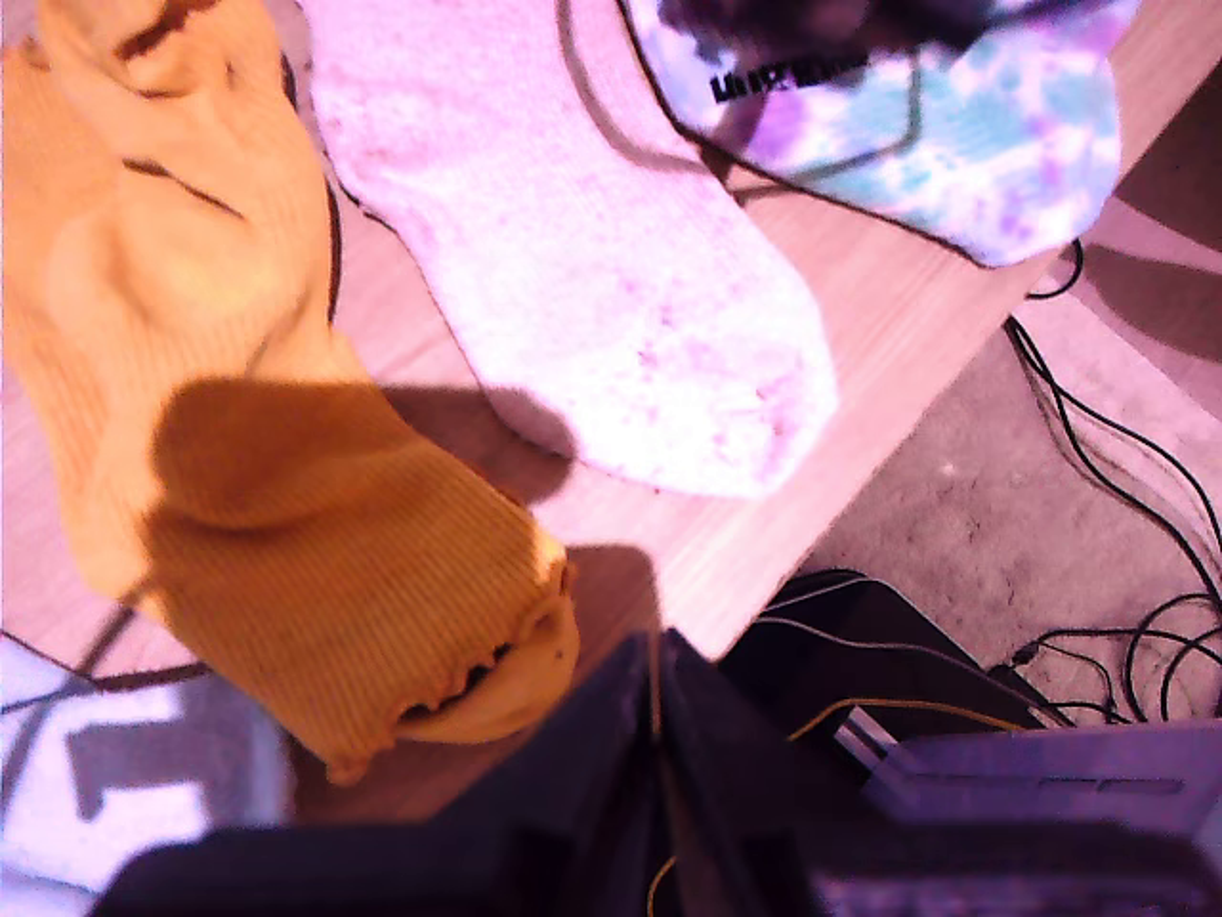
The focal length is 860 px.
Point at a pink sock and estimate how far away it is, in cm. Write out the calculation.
Location: (604, 285)
Edges: (442, 309), (687, 143)
Size in pixels = sqrt((687 - 442)^2 + (309 - 143)^2) = 296 px
Real size: about 8.0 cm
Depth = focal length * real size / size in pixels = 860 * 8.0 / 296 = 23.2 cm
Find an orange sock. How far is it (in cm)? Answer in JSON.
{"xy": [249, 491], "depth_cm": 19.6}
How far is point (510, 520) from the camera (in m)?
0.20
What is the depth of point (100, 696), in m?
0.19
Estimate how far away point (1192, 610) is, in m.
1.07
